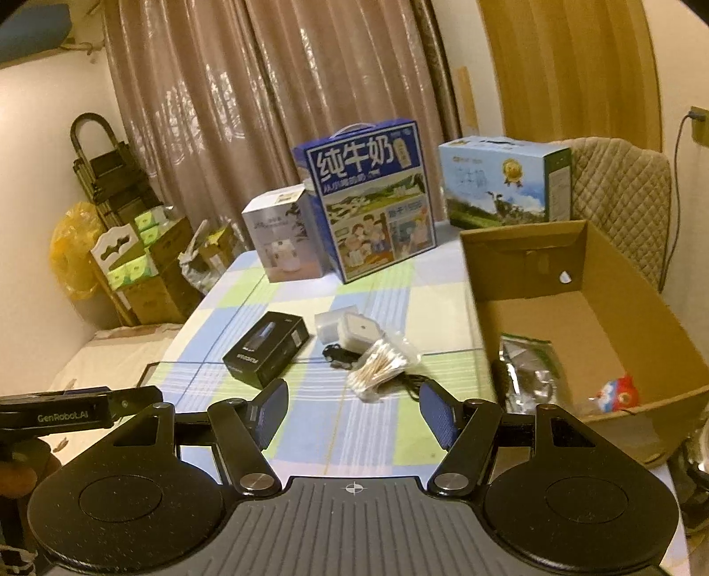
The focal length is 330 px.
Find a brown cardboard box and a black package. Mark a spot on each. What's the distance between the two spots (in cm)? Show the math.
Brown cardboard box: at (606, 322), depth: about 36.9 cm
Black package: at (262, 355), depth: about 47.0 cm
Offset in the image plane: about 49.4 cm
Depth offset = 47.0 - 36.9 = 10.1 cm
Total distance = sqrt(offset in the image plane^2 + depth offset^2) = sqrt(49.4^2 + 10.1^2) = 50.4 cm
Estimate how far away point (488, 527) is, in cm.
4.4
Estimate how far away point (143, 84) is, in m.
1.319
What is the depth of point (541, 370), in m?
0.315
